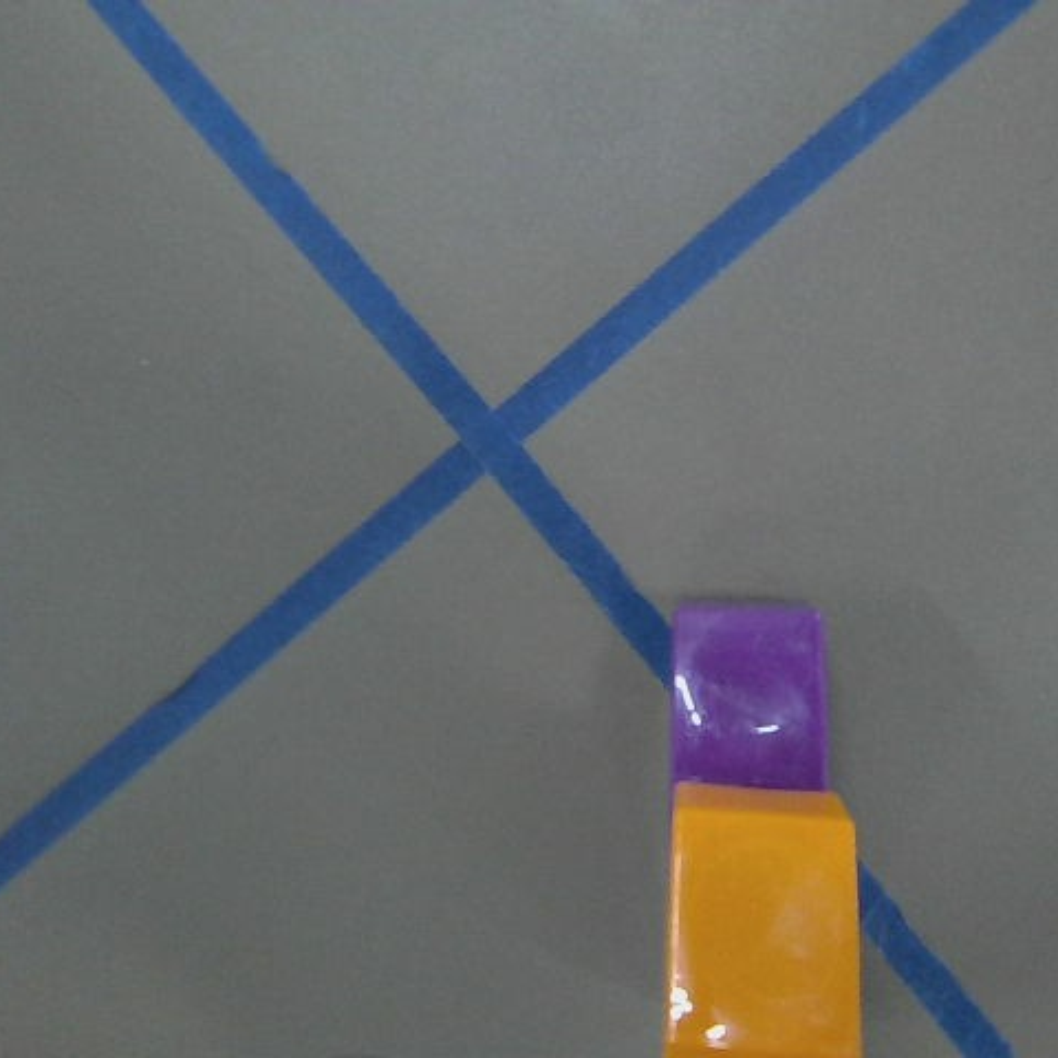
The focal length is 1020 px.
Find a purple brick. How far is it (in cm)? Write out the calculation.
Pixel: (746, 691)
Edge pixels: (671, 695), (825, 695)
Size in the image = 825 - 671 = 154 px
Physical size: about 3.1 cm
Depth = focal length * physical size / size in the image = 1020 * 3.1 / 154 = 20.5 cm
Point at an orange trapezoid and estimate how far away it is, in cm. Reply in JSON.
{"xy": [763, 929], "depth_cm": 16.7}
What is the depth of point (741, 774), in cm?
20.0
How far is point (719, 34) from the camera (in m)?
0.228
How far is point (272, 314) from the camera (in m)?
0.238
